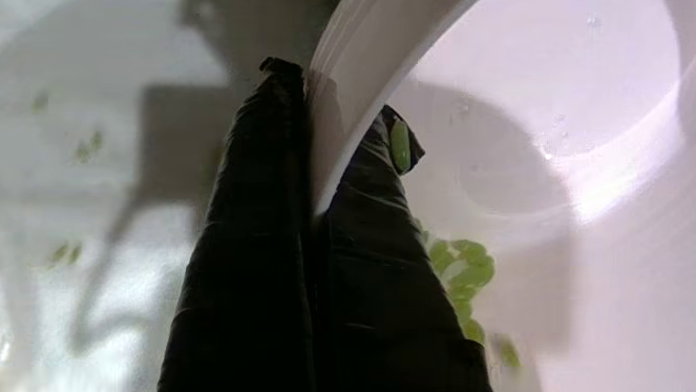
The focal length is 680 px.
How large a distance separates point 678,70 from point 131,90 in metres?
0.266

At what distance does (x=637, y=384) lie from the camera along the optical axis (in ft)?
0.528

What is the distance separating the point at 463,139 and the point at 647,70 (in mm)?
41

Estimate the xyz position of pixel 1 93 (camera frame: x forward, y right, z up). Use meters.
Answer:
(0.331, -0.178, 0.053)

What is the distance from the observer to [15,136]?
1.088 feet

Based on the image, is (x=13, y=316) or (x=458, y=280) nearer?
(x=458, y=280)

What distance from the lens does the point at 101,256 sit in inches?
13.37

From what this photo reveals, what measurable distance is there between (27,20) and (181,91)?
0.089 m

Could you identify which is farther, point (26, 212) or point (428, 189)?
point (26, 212)

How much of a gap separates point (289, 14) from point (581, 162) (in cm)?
23.9

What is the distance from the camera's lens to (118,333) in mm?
339

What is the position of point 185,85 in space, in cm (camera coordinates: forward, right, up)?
(35.9, -8.7, 5.9)

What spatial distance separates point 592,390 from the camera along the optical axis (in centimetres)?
16.2

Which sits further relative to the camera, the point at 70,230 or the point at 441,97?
the point at 70,230

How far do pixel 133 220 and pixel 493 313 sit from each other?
0.226 metres

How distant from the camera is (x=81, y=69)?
34.4 cm

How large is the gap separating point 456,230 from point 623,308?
0.039 metres

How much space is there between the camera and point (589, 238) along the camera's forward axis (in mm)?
176

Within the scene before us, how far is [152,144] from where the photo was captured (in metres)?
0.352

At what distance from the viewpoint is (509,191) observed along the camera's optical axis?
17.5cm

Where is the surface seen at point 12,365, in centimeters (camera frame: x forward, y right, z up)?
(32.3, -16.5, -8.4)
